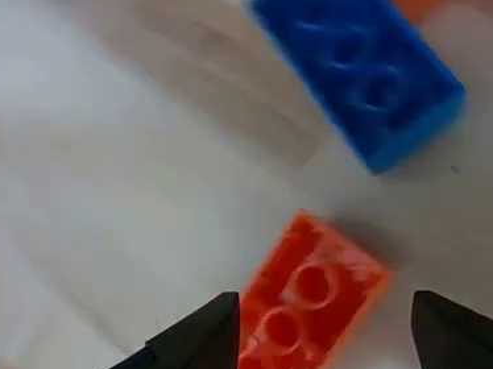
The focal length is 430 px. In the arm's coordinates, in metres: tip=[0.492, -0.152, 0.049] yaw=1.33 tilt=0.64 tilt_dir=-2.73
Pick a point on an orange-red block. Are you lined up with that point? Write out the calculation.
Orange-red block: pixel (295, 320)
Spot straight below the gripper: (330, 313)
Offset right in the image ~ -0.010 m
Offset up in the image ~ -0.002 m
Image right, in the arm's axes = (cos(yaw), sin(yaw)) = (cos(1.33), sin(1.33)) = (0.238, 0.971)
Image up, in the arm's axes = (-sin(yaw), cos(yaw)) = (-0.971, 0.238)
Move = offset right * image right + offset up * image up = -0.010 * (0.238, 0.971) + (-0.002) * (-0.971, 0.238) = (0.000, -0.010) m
New position = tip + move = (0.492, -0.152) + (0.000, -0.010) = (0.492, -0.162) m
Distance to move = sqrt(0.000**2 + (-0.010)**2) = 0.010 m
Lined up (within 0.02 m)? 0.010 < 0.02, so yes
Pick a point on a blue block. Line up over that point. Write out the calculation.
Blue block: pixel (368, 63)
Spot straight below the gripper: (330, 313)
Offset right in the image ~ 0.014 m
Offset up in the image ~ 0.066 m
Image right, in the arm's axes = (cos(yaw), sin(yaw)) = (cos(1.33), sin(1.33)) = (0.238, 0.971)
Image up, in the arm's axes = (-sin(yaw), cos(yaw)) = (-0.971, 0.238)
Move = offset right * image right + offset up * image up = 0.014 * (0.238, 0.971) + 0.066 * (-0.971, 0.238) = (-0.061, 0.029) m
New position = tip + move = (0.492, -0.152) + (-0.061, 0.029) = (0.431, -0.123) m
Distance to move = sqrt((-0.061)**2 + 0.029**2) = 0.068 m
Lined up before moving (within 0.02 m)? 0.068 >= 0.02, so no
